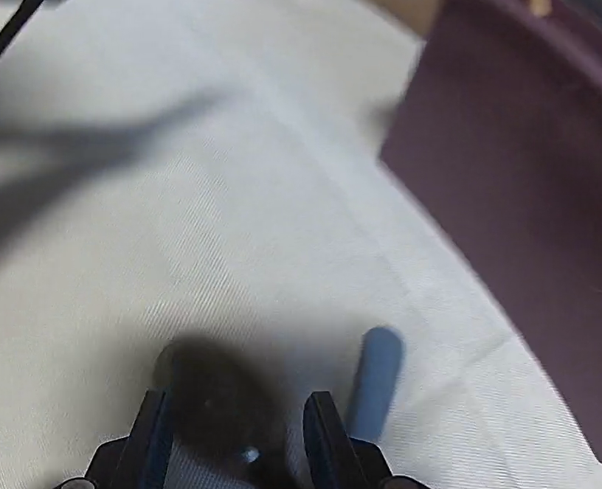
> Estimate depth: the spot at (586, 410). I need it in centimeters.
approximately 14.8 cm
> How far into the scene is the spot at (175, 434), counting from the camera, in centimeters?
approximately 13.2 cm
> So which is further, the spot at (341, 102) or the spot at (127, 374)?
the spot at (341, 102)
> Which is farther out, the spot at (302, 339) or the spot at (22, 125)?
the spot at (22, 125)
> Would you say the spot at (495, 372) lies more than 8 cm from where the camera is? (yes/no)
yes
> What distance separates the spot at (495, 372) from the spot at (127, 374), in centimeters?
approximately 14.5 cm
